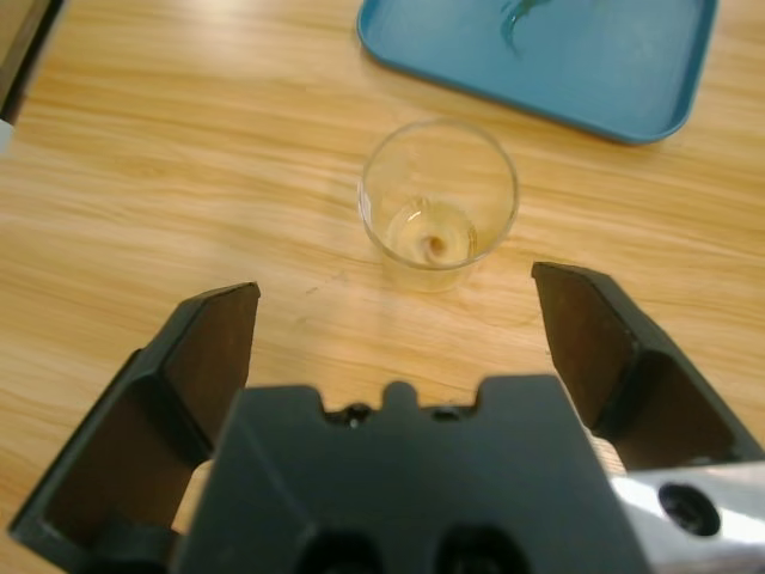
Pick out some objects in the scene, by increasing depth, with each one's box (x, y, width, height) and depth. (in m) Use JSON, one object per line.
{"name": "blue tray", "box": [357, 0, 360, 144], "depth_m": 0.245}
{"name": "clear glass cup", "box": [359, 120, 160, 172], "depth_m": 0.245}

